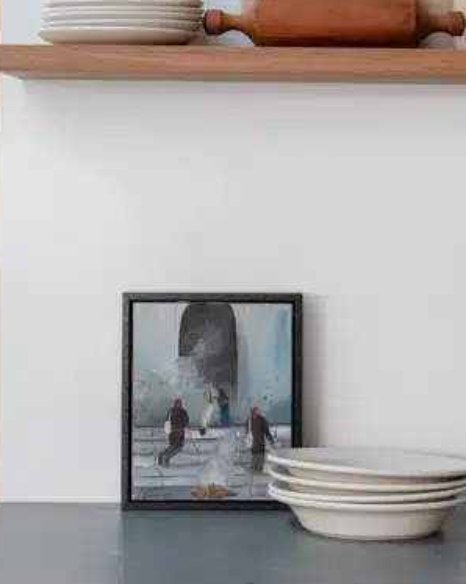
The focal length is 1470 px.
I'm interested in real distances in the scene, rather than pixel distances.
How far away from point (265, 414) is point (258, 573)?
42cm

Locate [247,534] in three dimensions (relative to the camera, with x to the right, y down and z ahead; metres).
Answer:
(0.02, 0.32, 1.97)

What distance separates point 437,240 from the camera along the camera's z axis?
84.9 inches

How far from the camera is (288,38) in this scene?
202cm

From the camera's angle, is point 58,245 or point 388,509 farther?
point 58,245

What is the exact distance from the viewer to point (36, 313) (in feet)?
7.19

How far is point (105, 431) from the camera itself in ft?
7.20

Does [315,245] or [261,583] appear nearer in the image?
[261,583]

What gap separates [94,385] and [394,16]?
0.70m

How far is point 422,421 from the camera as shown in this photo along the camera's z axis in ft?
7.11

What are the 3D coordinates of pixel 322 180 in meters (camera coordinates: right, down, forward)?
(0.13, -0.16, 2.16)

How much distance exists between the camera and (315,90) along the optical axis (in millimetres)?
2148

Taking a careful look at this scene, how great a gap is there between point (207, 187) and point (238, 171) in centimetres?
5

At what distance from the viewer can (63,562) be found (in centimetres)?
182

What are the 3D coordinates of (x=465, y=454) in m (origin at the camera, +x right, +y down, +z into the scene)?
(0.34, 0.24, 2.16)

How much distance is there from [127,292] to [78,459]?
26 centimetres

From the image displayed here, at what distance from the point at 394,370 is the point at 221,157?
15.9 inches

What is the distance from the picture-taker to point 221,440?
2130 mm

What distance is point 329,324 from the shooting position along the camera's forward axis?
2.17 m

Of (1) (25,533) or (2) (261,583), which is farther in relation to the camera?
(1) (25,533)

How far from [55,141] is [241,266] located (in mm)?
331
